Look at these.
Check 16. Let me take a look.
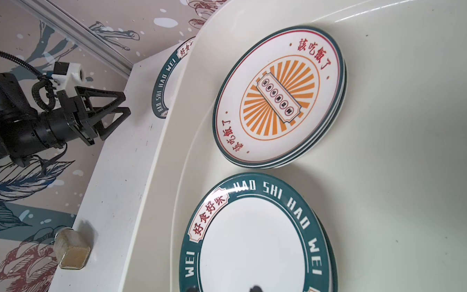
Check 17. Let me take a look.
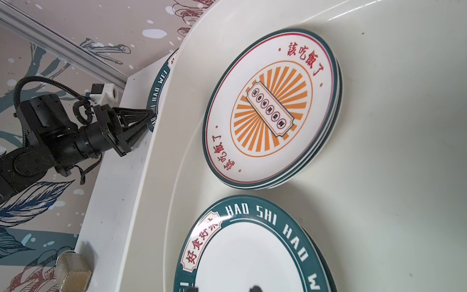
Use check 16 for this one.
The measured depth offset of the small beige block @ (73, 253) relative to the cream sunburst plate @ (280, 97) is 0.16 m.
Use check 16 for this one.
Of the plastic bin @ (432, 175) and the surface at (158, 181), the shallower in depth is the plastic bin @ (432, 175).
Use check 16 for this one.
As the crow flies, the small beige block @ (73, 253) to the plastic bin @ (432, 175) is 0.60 m.
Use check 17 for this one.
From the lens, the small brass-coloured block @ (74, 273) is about 0.45 m away.
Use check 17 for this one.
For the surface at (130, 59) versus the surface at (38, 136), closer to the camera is the surface at (38, 136).
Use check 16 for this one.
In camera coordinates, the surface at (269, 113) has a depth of 0.31 m.
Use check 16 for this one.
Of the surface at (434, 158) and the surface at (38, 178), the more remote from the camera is the surface at (38, 178).
